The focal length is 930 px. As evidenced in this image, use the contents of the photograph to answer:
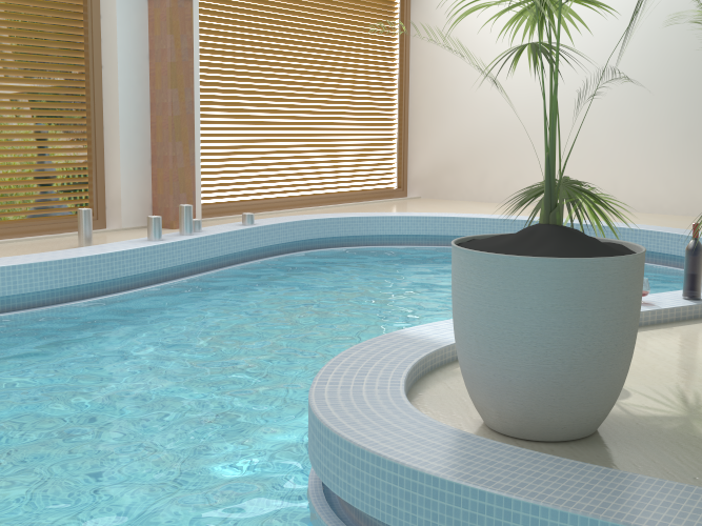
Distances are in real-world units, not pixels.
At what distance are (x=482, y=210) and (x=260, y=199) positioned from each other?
2.70 metres

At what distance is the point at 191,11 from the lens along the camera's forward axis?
29.5 feet

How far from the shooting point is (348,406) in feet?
10.6

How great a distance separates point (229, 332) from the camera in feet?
19.2

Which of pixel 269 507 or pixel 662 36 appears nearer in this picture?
pixel 269 507

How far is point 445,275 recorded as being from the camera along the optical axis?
26.7 feet

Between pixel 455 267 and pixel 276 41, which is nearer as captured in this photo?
pixel 455 267

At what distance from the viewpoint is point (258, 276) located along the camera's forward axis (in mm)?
7977

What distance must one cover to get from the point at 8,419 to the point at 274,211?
21.9 ft

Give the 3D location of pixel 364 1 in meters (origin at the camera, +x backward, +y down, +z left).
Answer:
(-12.45, -3.49, -0.18)

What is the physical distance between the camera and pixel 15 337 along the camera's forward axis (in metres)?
5.69

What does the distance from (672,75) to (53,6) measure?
22.7 feet

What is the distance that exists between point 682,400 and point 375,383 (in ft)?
3.95

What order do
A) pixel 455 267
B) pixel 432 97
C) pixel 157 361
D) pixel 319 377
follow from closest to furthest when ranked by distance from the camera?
pixel 455 267 < pixel 319 377 < pixel 157 361 < pixel 432 97

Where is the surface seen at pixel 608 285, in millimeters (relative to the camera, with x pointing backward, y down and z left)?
(-2919, 71, -814)

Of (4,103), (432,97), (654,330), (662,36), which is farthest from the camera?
(432,97)

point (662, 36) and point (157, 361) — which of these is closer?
point (157, 361)

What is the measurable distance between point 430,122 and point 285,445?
9643mm

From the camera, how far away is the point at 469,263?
10.0 ft

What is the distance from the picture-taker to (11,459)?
3666 mm

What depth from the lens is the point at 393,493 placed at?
274cm

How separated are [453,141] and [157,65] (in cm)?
504

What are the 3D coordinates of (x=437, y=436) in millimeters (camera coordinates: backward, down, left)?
(-2930, 544, -272)
